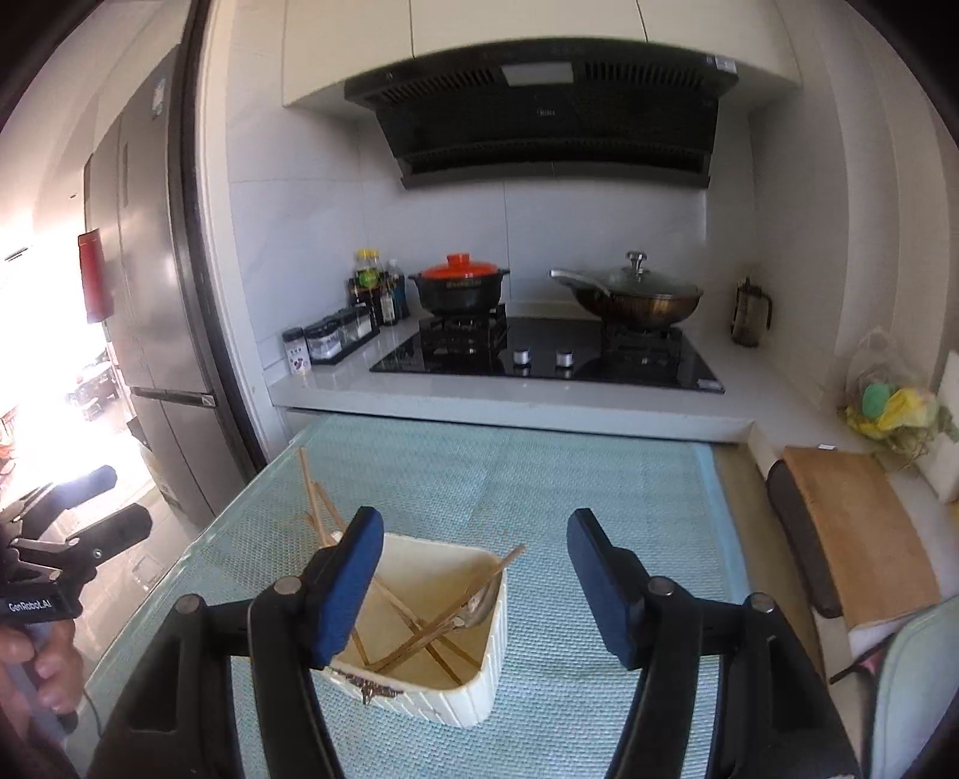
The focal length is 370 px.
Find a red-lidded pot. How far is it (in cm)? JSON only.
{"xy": [460, 287], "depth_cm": 80.0}
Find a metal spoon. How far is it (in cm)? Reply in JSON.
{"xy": [479, 606], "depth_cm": 26.0}
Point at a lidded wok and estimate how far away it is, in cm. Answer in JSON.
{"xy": [635, 296], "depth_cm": 63.7}
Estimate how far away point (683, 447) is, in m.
0.551
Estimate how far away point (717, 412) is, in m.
0.540
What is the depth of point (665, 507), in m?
0.450
